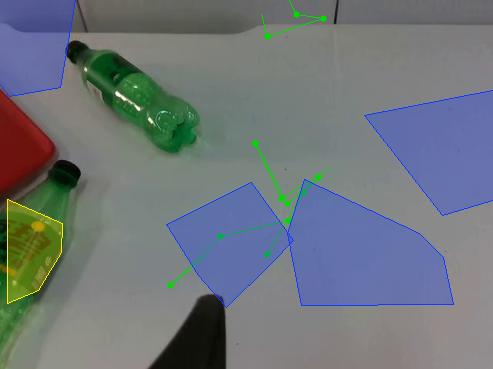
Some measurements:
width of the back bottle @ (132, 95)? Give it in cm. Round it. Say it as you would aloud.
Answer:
Six centimetres
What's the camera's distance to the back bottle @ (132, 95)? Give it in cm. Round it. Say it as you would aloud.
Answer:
Fifty-four centimetres
